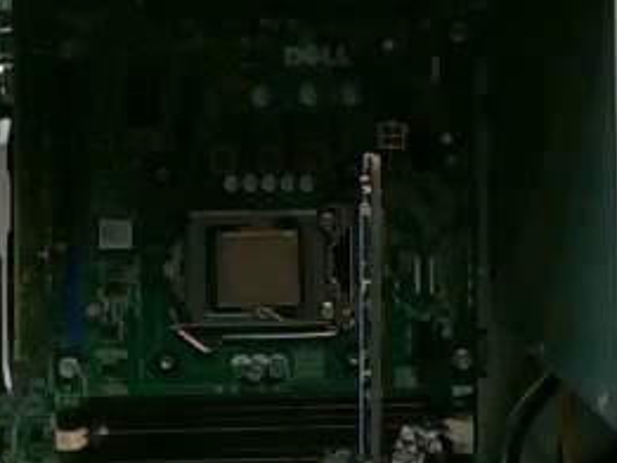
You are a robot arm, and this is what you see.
- What depth does the camera see pixel (433,341) at? (in mm) Leave out the unit.
= 383
- Estimate the true distance between pixel (436,27) and pixel (511,459). (in mm) Leave out the unit.
= 176
- camera to pixel (511,459) distance pls
(in mm) Leave out the unit.
= 387
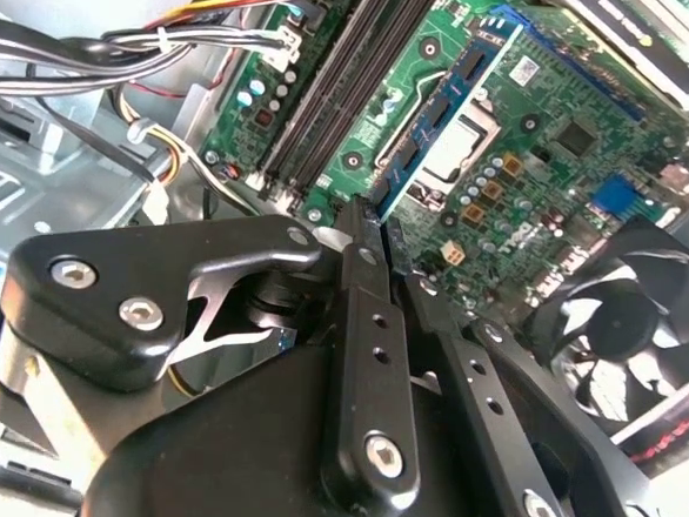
- What depth does the camera see pixel (309,408) at? (in mm) Leave out the unit.
= 77
- Estimate the true distance between pixel (597,515) and pixel (681,286). (in mm) Leave out the unit.
= 176
- camera to pixel (336,47) distance pls
(in mm) Leave out the unit.
= 240
